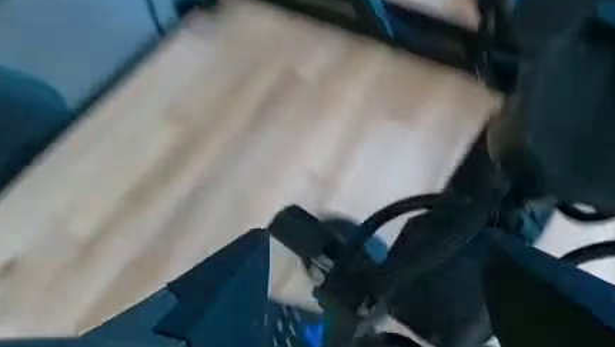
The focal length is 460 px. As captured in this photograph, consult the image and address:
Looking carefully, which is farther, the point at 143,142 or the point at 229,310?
the point at 143,142

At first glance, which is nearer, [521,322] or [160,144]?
[521,322]

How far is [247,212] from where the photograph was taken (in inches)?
17.07

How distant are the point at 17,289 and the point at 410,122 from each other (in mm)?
395

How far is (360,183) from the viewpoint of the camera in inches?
17.90

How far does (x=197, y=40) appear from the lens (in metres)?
0.568

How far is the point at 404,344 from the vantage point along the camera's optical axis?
20.8 centimetres

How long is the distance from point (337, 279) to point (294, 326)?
0.509 feet

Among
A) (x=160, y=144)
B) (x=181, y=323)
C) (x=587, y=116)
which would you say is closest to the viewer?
(x=181, y=323)

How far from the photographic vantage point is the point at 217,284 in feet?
0.249

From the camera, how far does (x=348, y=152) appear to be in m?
0.476

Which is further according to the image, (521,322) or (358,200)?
(358,200)

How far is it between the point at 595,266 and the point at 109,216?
449mm

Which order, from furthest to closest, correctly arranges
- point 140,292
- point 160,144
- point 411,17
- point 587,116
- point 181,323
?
1. point 411,17
2. point 160,144
3. point 140,292
4. point 587,116
5. point 181,323

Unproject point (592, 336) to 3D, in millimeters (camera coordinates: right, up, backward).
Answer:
(41, -23, -63)

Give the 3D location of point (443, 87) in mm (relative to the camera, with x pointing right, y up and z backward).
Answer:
(161, 102, -534)

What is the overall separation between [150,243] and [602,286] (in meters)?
0.389

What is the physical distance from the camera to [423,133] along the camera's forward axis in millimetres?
494

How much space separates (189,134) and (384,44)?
267mm

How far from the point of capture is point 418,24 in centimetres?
57.2

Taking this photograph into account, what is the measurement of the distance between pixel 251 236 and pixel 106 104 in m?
0.462

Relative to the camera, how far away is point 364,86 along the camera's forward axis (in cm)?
53.1

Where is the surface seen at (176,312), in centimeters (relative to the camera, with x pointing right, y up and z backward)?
(-1.9, -2.0, -6.7)
